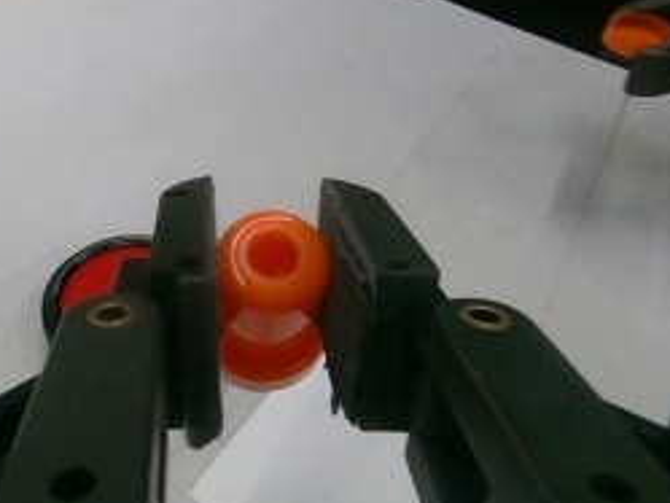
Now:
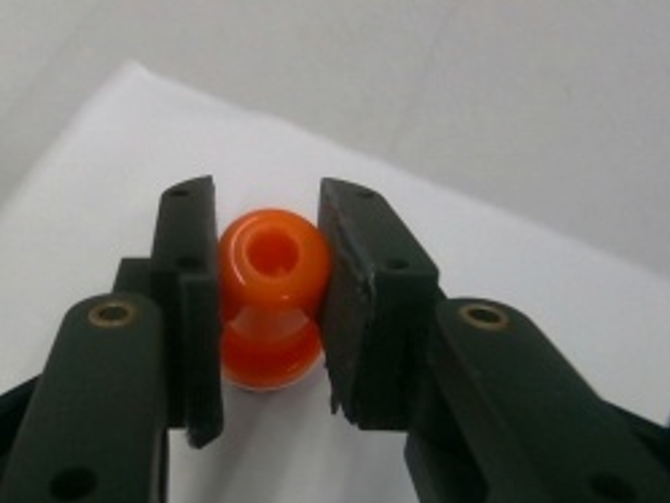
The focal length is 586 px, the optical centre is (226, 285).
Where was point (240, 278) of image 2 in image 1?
moved
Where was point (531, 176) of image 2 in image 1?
hidden
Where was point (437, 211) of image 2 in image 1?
hidden
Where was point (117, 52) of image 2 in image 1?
hidden
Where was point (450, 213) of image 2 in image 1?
hidden
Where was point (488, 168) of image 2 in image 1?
hidden
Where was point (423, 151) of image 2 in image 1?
hidden
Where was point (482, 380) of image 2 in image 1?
on the gripper
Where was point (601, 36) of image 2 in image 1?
[639, 348]
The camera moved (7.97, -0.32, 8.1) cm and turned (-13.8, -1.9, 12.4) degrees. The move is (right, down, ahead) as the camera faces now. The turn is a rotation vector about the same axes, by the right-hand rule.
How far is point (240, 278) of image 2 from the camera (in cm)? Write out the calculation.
In image 1: it moved, so can't triangulate
Depth by eye ≈ 9.7 cm
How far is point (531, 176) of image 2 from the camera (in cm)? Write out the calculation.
In image 1: hidden, so can't triangulate
Depth by eye ≈ 14.0 cm
